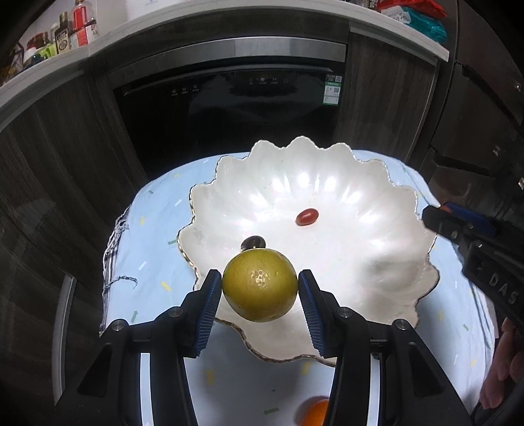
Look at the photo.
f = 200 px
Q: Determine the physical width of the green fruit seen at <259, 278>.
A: Close to 42 mm.
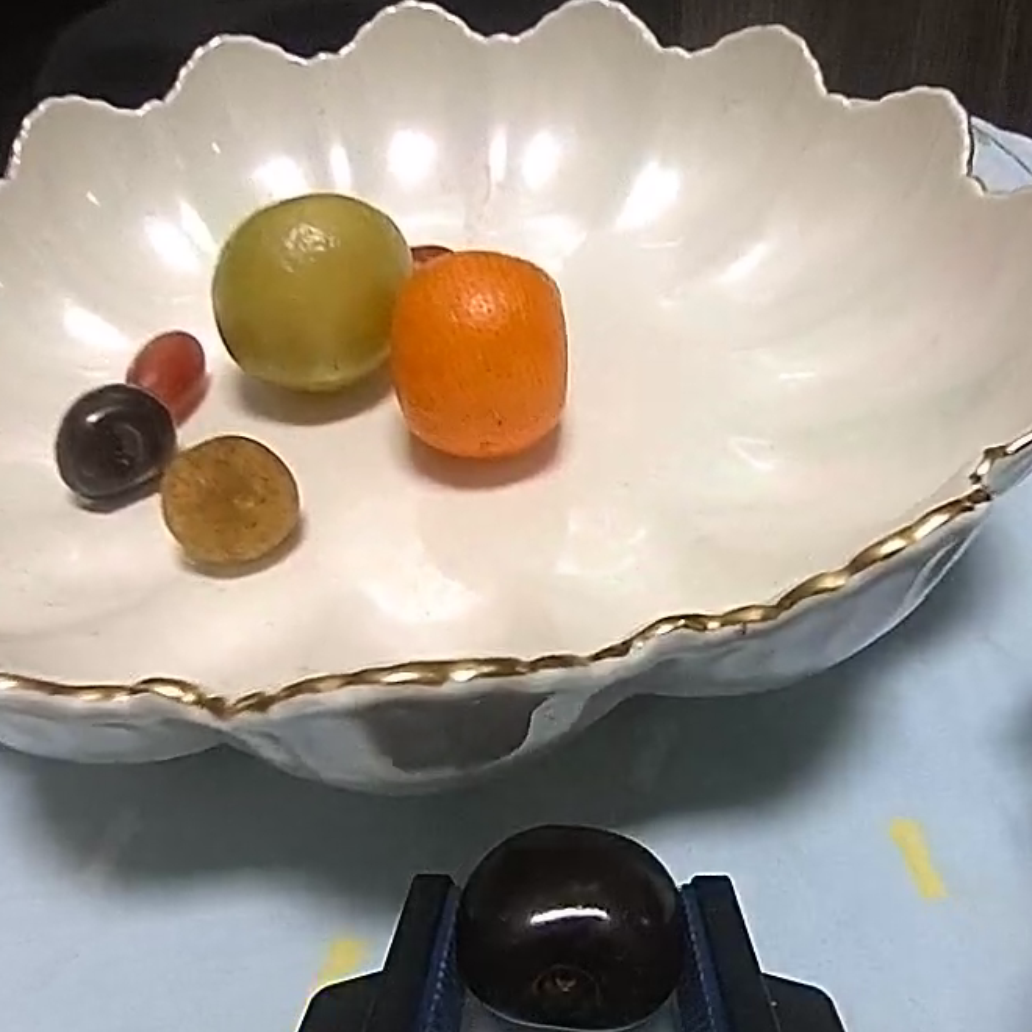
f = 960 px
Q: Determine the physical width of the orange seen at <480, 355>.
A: Close to 34 mm.
